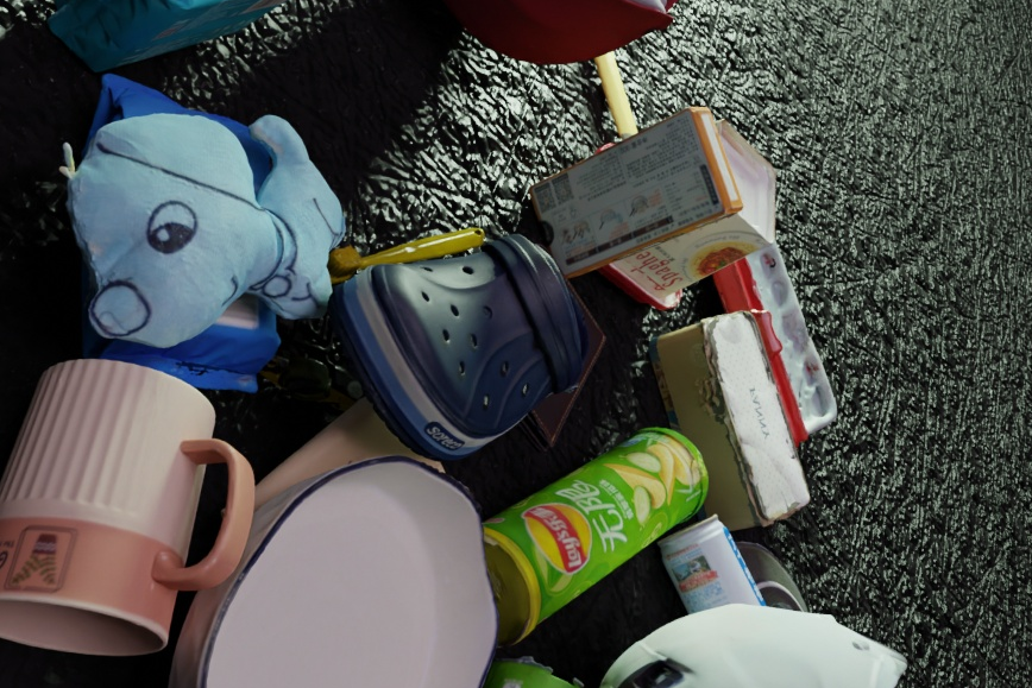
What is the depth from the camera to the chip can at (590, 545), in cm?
70.2
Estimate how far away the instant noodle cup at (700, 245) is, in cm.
84.3
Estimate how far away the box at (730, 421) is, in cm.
87.3
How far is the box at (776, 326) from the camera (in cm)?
97.2
